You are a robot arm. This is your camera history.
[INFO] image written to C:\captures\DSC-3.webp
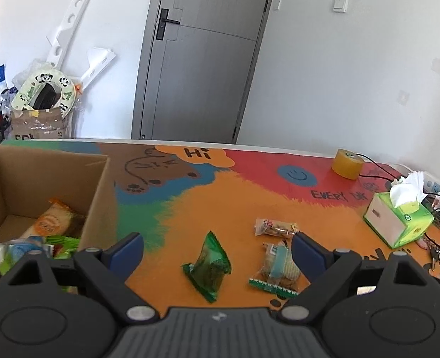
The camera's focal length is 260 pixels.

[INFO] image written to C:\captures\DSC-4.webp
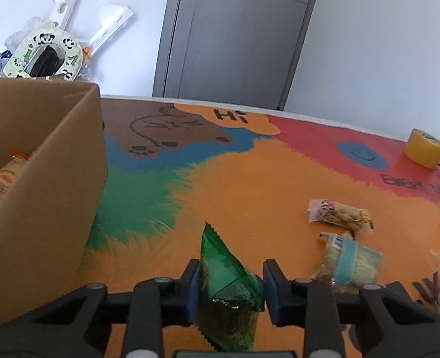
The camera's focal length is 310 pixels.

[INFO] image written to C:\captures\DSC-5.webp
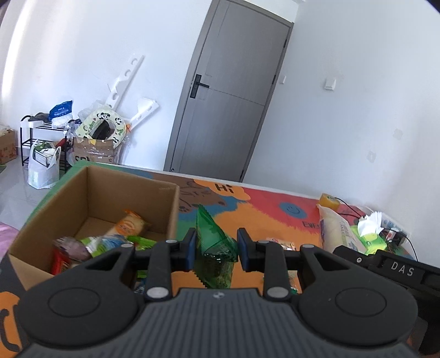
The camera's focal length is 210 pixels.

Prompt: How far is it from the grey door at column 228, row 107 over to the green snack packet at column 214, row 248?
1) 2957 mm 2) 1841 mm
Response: 2

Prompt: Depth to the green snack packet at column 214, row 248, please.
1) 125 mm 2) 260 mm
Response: 1

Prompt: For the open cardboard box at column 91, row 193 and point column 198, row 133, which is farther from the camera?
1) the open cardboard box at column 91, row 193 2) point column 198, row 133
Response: 2

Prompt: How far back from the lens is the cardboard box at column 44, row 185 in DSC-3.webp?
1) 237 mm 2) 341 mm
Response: 1

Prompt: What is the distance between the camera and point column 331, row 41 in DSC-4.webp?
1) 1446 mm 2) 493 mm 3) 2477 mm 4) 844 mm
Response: 1

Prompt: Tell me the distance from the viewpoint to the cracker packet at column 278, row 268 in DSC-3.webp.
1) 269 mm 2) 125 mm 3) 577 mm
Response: 1

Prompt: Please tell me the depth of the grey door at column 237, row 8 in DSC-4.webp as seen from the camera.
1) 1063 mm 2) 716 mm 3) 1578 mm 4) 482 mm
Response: 3

